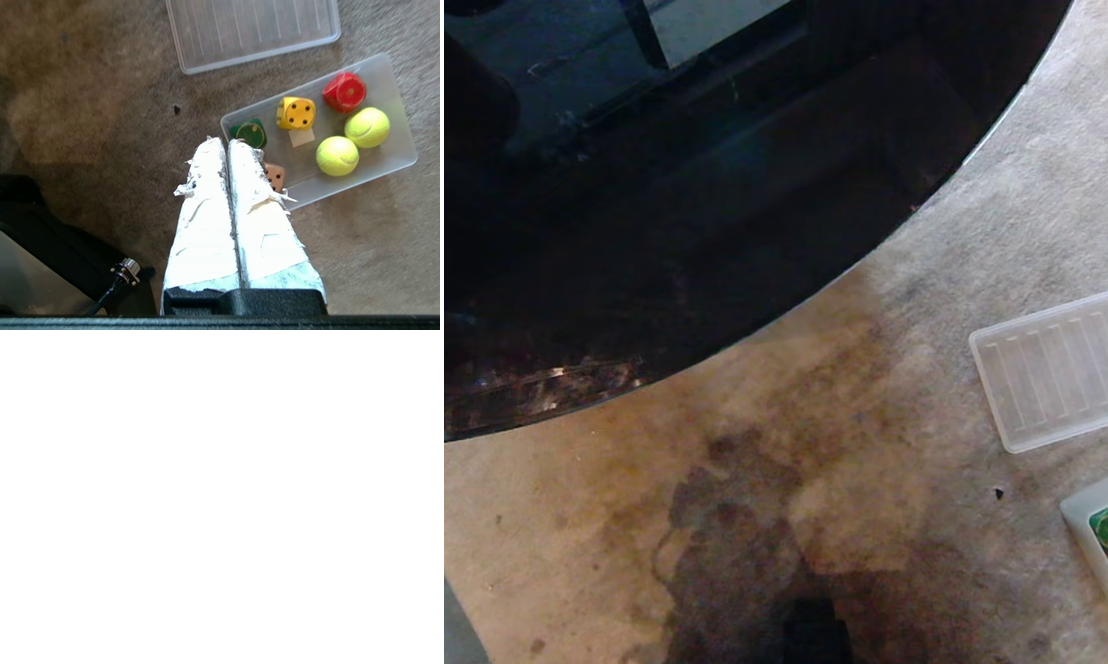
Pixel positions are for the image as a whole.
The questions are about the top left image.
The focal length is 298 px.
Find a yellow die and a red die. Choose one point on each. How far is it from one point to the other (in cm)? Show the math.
Yellow die: pixel (296, 113), depth ≈ 47.4 cm
Red die: pixel (345, 92), depth ≈ 47.0 cm
Offset in the image plane ≈ 8.4 cm
Depth offset = 47.4 − 47.0 = 0.4 cm
Straight-line distance = √(offset in the image plane² + depth offset²) = √(8.4² + 0.4²) = 8.4 cm
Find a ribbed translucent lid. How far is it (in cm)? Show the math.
Pixel: (253, 28)
Edges: (173, 37), (339, 37)
Span in the image = 339 − 173 = 166 px
Real span ≈ 28.1 cm
Distance = focal length × real span / span in the image = 298 × 28.1 / 166 = 50.4 cm
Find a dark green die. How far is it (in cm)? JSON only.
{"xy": [250, 132], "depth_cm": 48.0}
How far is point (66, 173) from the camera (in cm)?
55.7
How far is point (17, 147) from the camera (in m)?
0.55
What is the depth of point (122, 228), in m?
0.57
